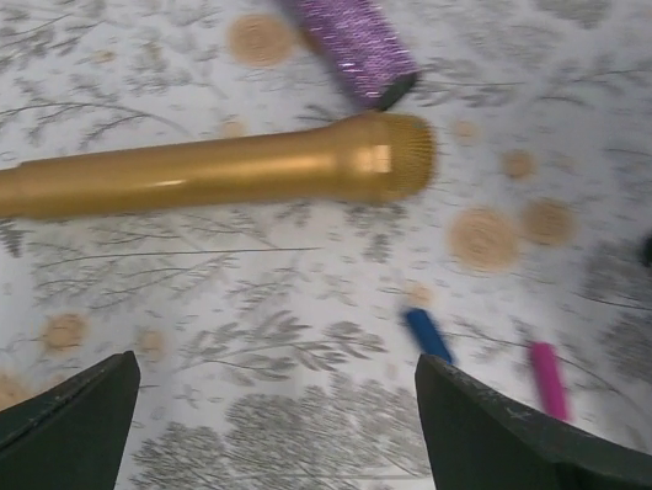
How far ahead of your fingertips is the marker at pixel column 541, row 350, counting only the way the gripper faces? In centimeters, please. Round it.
8 centimeters ahead.

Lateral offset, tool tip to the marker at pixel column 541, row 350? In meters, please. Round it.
Probably 0.14 meters to the right.

